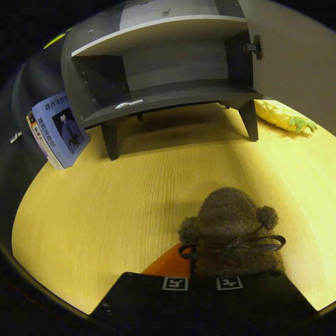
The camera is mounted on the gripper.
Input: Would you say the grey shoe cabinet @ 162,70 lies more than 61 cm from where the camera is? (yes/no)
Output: No.
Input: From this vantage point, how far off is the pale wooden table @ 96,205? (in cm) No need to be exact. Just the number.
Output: 28
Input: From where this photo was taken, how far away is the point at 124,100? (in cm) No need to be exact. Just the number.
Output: 33
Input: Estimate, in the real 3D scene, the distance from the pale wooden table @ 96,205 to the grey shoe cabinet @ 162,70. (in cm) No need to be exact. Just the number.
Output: 50
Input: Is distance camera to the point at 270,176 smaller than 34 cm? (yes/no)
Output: Yes.
